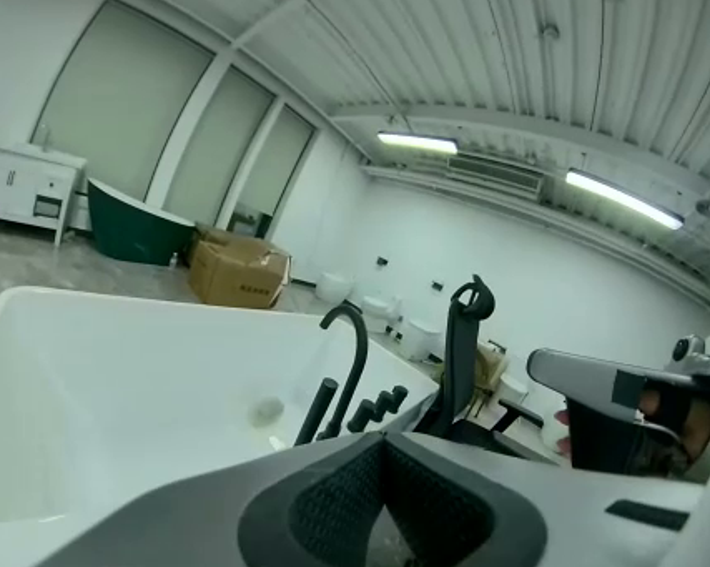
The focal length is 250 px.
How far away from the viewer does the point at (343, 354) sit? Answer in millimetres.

1363 millimetres

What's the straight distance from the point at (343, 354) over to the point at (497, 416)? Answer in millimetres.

2369 millimetres

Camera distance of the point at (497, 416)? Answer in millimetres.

2441 millimetres

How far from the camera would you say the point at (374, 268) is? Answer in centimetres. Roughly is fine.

449 centimetres

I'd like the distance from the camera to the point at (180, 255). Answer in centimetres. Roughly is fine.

263 centimetres

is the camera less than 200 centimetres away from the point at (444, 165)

no

